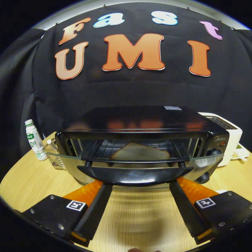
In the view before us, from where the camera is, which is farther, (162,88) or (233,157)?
(162,88)

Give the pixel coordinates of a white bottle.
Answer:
[35, 140]

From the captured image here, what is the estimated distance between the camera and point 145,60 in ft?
1.659

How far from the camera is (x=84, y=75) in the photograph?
0.573 meters

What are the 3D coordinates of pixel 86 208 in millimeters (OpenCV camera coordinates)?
(-36, 76, 66)

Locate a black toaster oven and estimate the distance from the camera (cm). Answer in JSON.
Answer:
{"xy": [144, 122], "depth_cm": 19.1}

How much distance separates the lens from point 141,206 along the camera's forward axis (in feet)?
0.617

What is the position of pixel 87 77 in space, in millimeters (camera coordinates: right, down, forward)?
(-229, -320, 578)

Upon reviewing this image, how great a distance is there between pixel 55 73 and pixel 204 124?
848 mm

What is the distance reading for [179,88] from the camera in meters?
0.547

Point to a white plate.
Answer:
(241, 153)

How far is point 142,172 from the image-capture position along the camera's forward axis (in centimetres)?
10.2

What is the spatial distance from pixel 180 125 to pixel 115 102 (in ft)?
1.622

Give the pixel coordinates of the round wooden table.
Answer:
[25, 178]

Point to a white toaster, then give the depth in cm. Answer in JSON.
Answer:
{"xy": [232, 135], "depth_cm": 19.8}

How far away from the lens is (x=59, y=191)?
0.746ft

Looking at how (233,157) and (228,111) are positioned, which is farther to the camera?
(228,111)

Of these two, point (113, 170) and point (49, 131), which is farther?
point (49, 131)

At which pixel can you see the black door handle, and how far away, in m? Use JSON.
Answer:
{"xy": [135, 174], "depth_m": 0.101}

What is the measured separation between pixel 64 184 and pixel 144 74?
0.640 metres

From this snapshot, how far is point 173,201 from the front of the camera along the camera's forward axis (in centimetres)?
18.8

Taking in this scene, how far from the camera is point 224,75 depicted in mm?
451

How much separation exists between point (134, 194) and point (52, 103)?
2.596 ft
